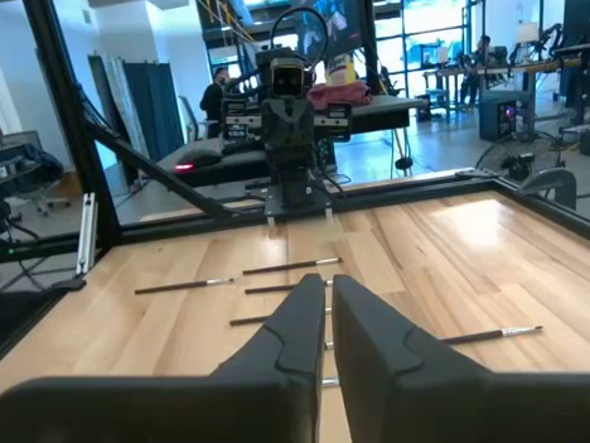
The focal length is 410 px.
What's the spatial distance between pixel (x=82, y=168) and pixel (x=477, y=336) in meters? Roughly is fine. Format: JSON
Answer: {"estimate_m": 0.66}
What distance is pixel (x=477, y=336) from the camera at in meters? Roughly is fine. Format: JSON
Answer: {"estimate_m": 0.38}
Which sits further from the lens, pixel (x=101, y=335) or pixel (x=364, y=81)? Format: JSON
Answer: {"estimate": "pixel (x=364, y=81)"}
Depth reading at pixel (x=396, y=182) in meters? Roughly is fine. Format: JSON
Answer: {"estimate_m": 0.86}
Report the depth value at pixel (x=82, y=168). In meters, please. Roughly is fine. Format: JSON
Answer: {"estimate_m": 0.71}
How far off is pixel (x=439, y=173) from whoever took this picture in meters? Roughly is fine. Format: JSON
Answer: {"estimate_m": 0.86}
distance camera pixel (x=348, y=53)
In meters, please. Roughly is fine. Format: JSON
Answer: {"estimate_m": 1.12}
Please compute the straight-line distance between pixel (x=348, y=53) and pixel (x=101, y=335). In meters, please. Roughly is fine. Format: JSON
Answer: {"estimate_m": 0.95}
